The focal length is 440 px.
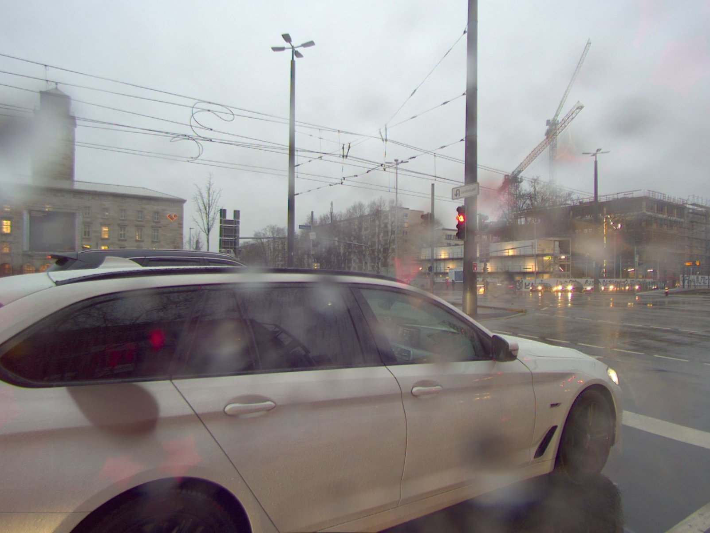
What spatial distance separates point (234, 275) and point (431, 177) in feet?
44.9

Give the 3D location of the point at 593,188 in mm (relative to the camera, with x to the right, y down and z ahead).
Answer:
(25484, -7964, 48022)

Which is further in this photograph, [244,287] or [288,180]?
[288,180]

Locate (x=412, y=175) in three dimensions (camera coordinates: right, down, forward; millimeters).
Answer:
(1961, -3010, 15245)

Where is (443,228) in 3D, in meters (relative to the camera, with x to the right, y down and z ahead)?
(3.09, -1.28, 15.40)

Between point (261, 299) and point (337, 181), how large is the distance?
850 inches

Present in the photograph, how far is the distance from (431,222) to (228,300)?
1482cm

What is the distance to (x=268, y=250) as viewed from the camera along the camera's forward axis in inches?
88.7

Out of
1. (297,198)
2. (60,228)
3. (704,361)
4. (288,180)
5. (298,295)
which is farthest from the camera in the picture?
(60,228)

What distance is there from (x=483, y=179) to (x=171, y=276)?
13907mm

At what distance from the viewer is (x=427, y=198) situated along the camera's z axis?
15287 mm

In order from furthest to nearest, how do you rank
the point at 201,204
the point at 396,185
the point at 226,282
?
the point at 201,204 → the point at 396,185 → the point at 226,282

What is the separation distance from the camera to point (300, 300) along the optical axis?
7.52ft

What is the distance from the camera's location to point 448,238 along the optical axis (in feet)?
50.7

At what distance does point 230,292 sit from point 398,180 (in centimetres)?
1369

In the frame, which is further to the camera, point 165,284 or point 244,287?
point 244,287

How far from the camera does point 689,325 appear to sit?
12139 millimetres

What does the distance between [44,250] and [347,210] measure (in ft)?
128

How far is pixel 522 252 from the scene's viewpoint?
3059 inches

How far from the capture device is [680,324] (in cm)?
1218

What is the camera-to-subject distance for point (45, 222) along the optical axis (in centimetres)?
4508

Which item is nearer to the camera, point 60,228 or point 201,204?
point 201,204

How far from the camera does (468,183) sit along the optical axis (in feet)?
48.4
